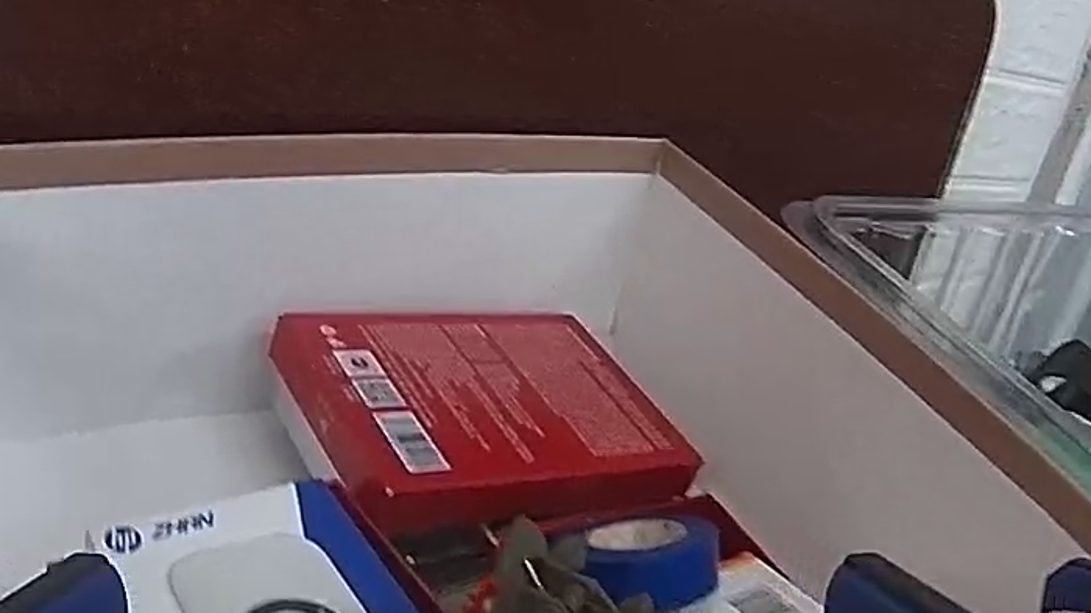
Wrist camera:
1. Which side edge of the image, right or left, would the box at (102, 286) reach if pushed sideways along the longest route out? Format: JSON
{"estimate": "right"}
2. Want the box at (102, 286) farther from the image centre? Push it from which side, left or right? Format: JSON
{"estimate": "right"}
